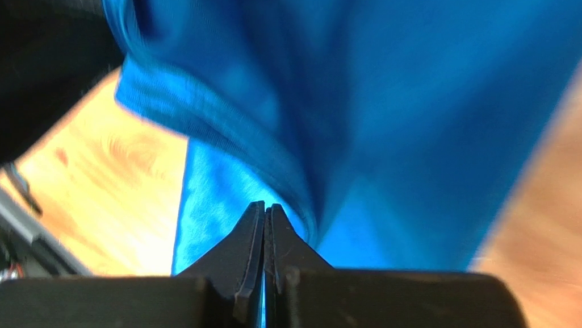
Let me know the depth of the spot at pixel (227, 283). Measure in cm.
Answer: approximately 7.1 cm
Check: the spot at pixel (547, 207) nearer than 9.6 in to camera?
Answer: yes
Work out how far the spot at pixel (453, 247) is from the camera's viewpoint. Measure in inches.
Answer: approximately 6.5 in
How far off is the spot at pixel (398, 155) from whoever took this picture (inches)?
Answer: approximately 6.4 in
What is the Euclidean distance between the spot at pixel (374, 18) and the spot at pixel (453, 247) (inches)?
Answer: approximately 4.1 in
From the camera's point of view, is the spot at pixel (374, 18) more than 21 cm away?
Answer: no
